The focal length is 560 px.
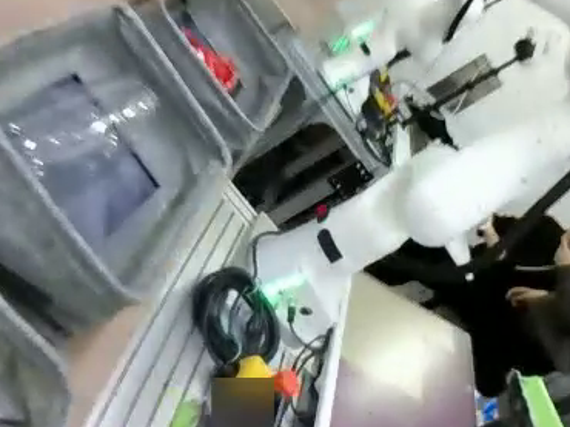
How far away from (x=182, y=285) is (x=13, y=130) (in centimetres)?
40.1

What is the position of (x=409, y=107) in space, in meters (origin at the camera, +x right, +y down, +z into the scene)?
(0.545, -0.479, 2.418)

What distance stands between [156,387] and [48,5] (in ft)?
1.60

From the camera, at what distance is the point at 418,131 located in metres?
2.38

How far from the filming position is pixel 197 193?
0.54 m

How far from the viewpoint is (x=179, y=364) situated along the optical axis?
28.42 inches

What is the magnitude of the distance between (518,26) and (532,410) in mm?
3137

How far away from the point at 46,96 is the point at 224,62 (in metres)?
0.34

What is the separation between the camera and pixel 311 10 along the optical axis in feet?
6.43

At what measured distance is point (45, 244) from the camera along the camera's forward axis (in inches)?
14.04

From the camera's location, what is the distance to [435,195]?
77.0 cm

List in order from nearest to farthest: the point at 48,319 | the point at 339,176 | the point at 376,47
the point at 48,319 → the point at 376,47 → the point at 339,176

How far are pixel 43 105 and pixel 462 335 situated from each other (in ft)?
3.41

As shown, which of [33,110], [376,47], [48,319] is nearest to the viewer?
[48,319]

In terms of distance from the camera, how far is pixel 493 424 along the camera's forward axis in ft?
1.71

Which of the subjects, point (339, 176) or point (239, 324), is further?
point (339, 176)

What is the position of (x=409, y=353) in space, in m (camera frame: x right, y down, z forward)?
(0.246, 0.279, 1.070)

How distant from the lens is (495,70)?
2.07m

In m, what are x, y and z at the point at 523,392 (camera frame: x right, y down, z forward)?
(0.060, 0.045, 0.128)

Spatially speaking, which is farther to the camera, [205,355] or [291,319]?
[291,319]

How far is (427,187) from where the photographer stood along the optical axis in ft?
2.55

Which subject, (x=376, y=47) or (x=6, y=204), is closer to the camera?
(x=6, y=204)

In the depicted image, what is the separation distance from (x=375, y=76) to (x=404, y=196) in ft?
4.96
